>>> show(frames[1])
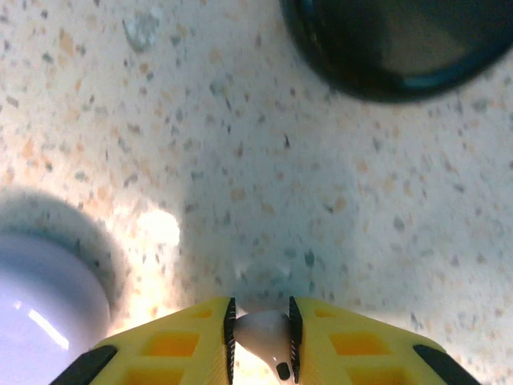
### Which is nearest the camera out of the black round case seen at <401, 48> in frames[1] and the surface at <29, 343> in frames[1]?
The black round case seen at <401, 48> in frames[1]

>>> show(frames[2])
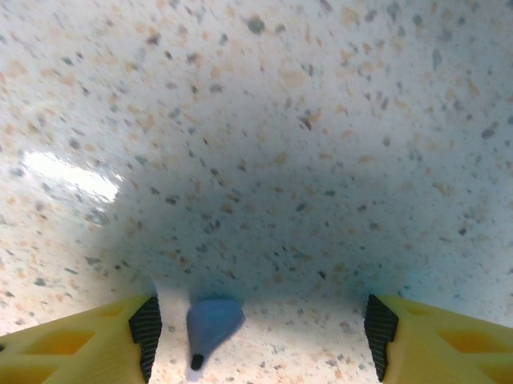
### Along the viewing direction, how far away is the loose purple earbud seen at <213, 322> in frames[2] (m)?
0.086 m

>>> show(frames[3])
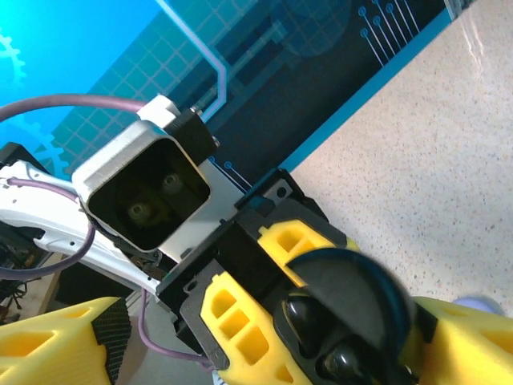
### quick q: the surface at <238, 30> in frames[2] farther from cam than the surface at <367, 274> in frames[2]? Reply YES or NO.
NO

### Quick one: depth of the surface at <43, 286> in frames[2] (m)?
0.089 m

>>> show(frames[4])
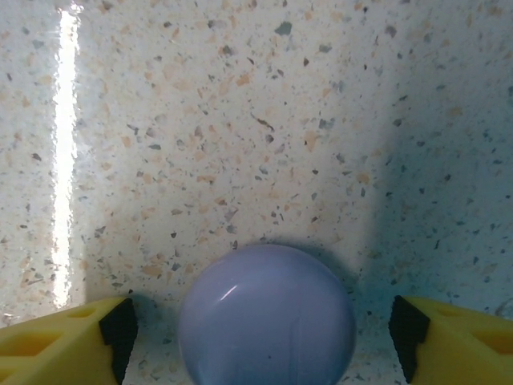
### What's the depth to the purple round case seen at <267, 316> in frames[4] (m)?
0.078 m

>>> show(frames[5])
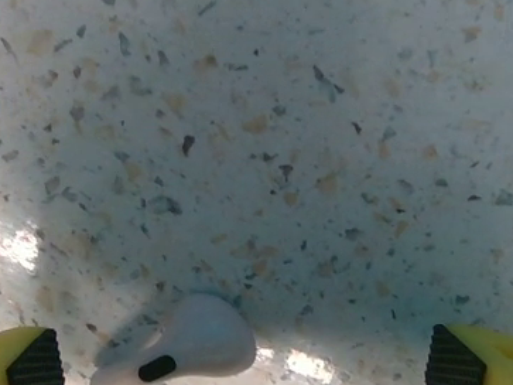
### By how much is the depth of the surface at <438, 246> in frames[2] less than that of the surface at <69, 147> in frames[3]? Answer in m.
0.556 m

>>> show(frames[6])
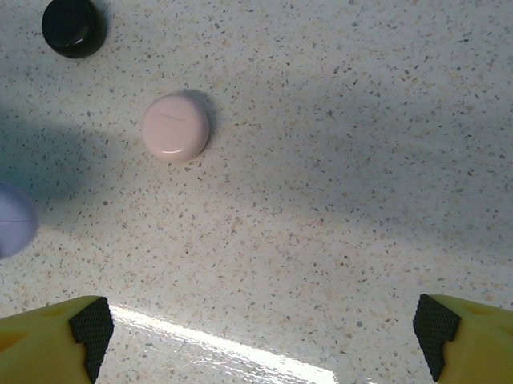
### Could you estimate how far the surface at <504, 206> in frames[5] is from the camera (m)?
0.098 m

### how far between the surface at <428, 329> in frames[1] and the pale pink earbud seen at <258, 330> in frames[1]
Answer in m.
0.055 m

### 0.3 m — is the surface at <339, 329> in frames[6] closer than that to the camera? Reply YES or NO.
YES

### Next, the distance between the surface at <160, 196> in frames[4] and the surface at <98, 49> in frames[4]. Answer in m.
0.041 m

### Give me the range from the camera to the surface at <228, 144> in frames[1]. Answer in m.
0.081 m

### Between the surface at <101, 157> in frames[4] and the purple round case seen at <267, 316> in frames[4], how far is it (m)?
0.061 m

